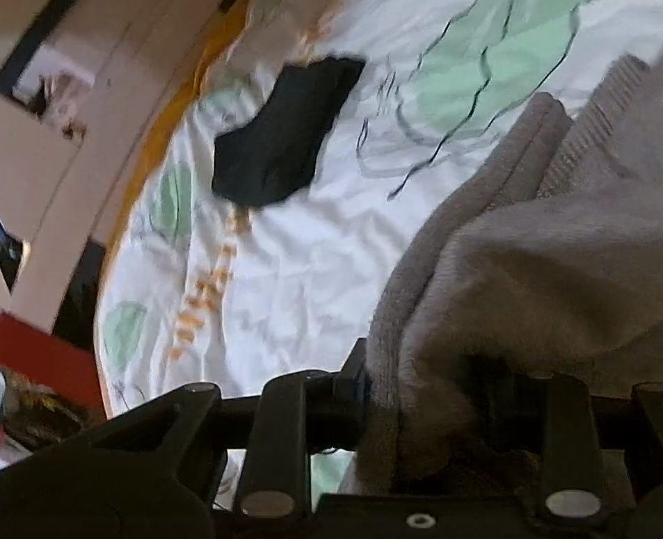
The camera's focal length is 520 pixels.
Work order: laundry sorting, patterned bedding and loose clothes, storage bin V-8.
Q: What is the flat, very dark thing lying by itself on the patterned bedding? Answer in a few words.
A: A small piece of black fabric
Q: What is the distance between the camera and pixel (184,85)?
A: roughly 115.0 cm
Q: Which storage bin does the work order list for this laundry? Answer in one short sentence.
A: The storage bin is V-8.
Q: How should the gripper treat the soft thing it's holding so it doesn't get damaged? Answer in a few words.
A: Grip gently, avoid snagging it
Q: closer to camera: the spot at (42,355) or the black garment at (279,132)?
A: the black garment
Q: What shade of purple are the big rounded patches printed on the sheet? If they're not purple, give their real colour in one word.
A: Green
